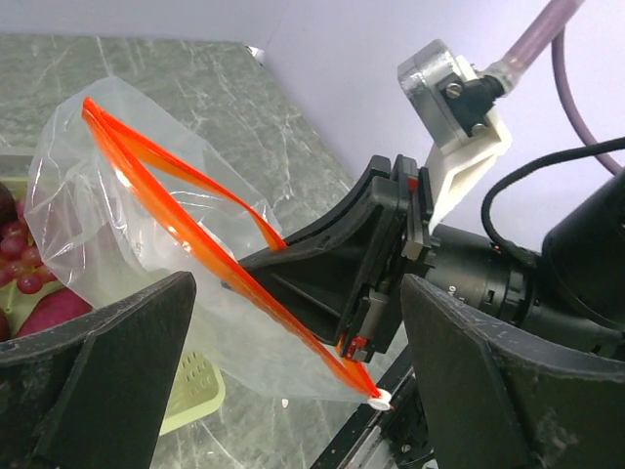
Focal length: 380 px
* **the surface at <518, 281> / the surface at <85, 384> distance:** 180 millimeters
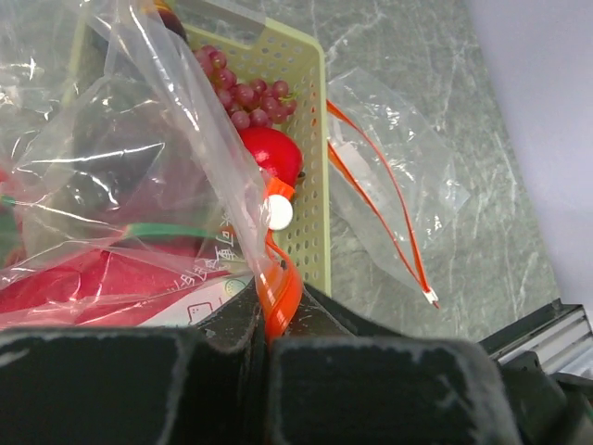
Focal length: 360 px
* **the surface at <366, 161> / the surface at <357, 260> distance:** 118 millimeters
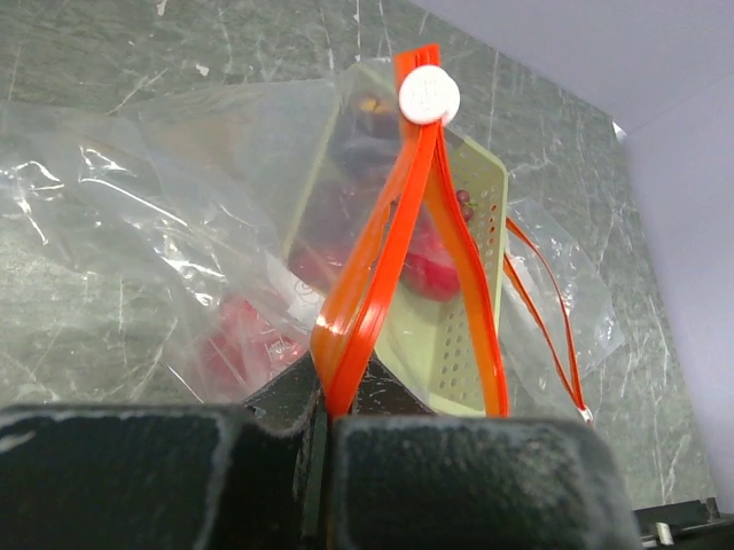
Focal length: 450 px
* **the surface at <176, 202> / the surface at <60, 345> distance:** 147 millimeters
